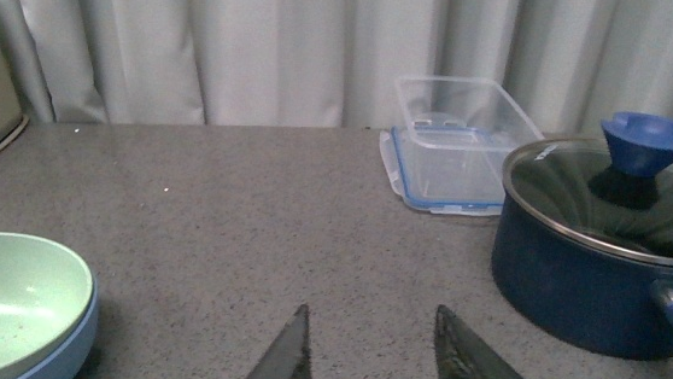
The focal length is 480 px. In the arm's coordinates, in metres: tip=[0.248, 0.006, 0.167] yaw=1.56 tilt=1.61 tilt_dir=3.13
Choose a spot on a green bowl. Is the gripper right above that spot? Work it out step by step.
Green bowl: at (12, 290)
Spot straight below the gripper: below the image
Offset right in the image ≈ -0.237 m
Offset up in the image ≈ 0.197 m
Image right, in the arm's axes = (cos(yaw), sin(yaw)) = (cos(1.56), sin(1.56)) = (0.011, 1.000)
Image up, in the arm's axes = (-sin(yaw), cos(yaw)) = (-1.000, 0.011)
Move = offset right × image right + offset up × image up = -0.237 × (0.011, 1.000) + 0.197 × (-1.000, 0.011) = (-0.200, -0.235) m
Target = tip + move = (0.248, 0.006) + (-0.200, -0.235) = (0.048, -0.229) m
Length of the move = √((-0.200)² + (-0.235)²) = 0.309 m
Lined up (within 0.02 m)? 0.309 ≥ 0.02, so no
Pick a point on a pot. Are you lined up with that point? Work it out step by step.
Pot: at (600, 257)
Spot straight below the gripper: below the image
Offset right in the image ≈ 0.163 m
Offset up in the image ≈ 0.174 m
Image right, in the arm's axes = (cos(yaw), sin(yaw)) = (cos(1.56), sin(1.56)) = (0.011, 1.000)
Image up, in the arm's axes = (-sin(yaw), cos(yaw)) = (-1.000, 0.011)
Move = offset right × image right + offset up × image up = 0.163 × (0.011, 1.000) + 0.174 × (-1.000, 0.011) = (-0.172, 0.165) m
Target = tip + move = (0.248, 0.006) + (-0.172, 0.165) = (0.076, 0.171) m
Length of the move = √((-0.172)² + 0.165²) = 0.238 m
Lined up (within 0.02 m)? 0.238 ≥ 0.02, so no
